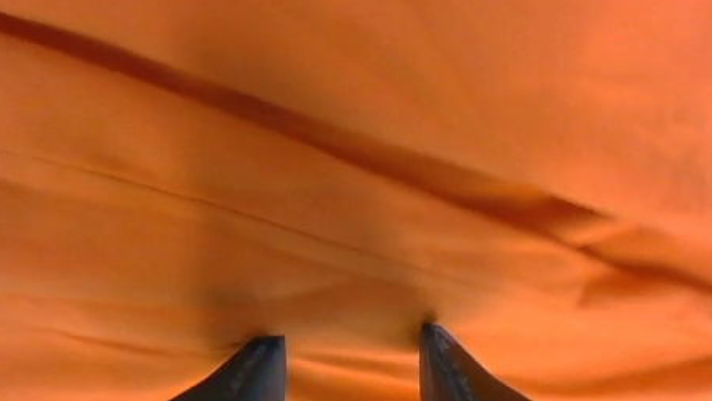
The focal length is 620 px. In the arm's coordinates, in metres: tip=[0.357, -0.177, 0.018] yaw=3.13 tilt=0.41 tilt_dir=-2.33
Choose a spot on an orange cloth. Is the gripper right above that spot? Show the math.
Orange cloth: pixel (527, 113)
Spot straight below the gripper: (347, 340)
Gap right in the picture ≈ 0.036 m
Gap up in the picture ≈ 0.054 m
Picture right, in the arm's axes = (cos(yaw), sin(yaw)) = (cos(3.13), sin(3.13)) = (-1.000, 0.012)
Picture up, in the arm's axes = (-sin(yaw), cos(yaw)) = (-0.012, -1.000)
Move = gap right · picture right + gap up · picture up = 0.036 · (-1.000, 0.012) + 0.054 · (-0.012, -1.000) = (-0.037, -0.054) m
New position = tip + move = (0.357, -0.177) + (-0.037, -0.054) = (0.320, -0.231) m
Distance to move = √((-0.037)² + (-0.054)²) = 0.065 m
Lined up (within 0.02 m)? 0.065 ≥ 0.02, so no
